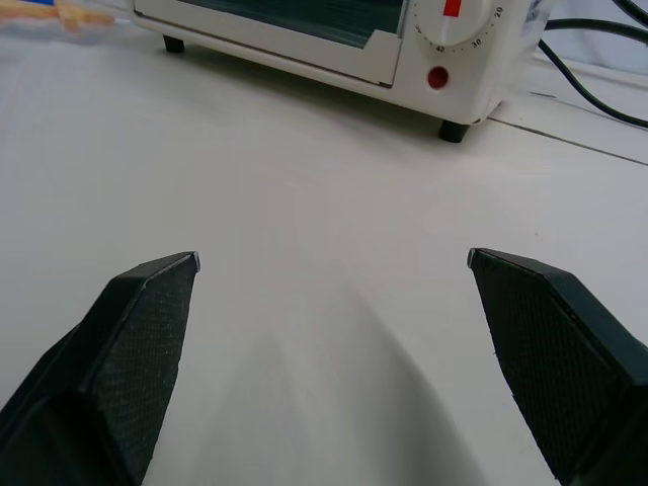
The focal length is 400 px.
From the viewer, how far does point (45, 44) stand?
0.358 m

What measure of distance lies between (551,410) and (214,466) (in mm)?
75

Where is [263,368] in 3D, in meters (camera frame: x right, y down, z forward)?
(-0.016, 0.038, 0.119)

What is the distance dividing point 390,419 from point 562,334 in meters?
0.057

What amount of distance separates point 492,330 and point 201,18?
1.022ft

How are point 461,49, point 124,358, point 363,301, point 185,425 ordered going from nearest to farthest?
point 124,358
point 185,425
point 363,301
point 461,49

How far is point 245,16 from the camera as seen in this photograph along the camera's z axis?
284 millimetres

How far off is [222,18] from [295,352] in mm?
268

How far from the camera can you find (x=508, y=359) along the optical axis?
3.29 inches

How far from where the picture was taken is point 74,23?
1.142ft

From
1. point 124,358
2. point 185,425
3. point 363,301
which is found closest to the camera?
point 124,358

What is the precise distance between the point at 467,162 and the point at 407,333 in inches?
6.02

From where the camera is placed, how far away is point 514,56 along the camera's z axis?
259 mm

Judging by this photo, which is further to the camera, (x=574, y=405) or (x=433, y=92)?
(x=433, y=92)

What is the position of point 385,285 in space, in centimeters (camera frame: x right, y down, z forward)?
(2.5, 1.6, 15.1)

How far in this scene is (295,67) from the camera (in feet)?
0.929

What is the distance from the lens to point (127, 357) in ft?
0.212

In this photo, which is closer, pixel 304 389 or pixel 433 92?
pixel 304 389

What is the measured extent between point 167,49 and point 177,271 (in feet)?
1.188

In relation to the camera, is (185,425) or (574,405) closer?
(574,405)

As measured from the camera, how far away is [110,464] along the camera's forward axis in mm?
61

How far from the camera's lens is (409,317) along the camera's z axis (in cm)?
13.9

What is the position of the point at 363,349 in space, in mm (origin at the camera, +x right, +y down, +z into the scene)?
(14, 34, 127)
